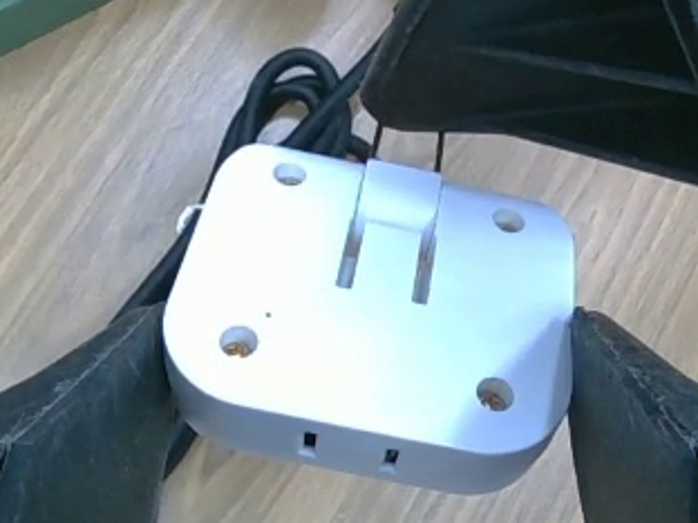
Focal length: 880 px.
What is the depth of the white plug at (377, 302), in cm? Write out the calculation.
Actual span ≈ 5.3 cm
Endpoints: (344, 471), (404, 166)
Span in pixels = √((404 - 344)² + (471 - 166)²) = 311 px
Depth = focal length · actual span / span in pixels = 880 · 5.3 / 311 = 15.0 cm
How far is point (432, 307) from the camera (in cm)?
14.0
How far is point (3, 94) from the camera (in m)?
0.305
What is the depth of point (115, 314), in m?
0.296
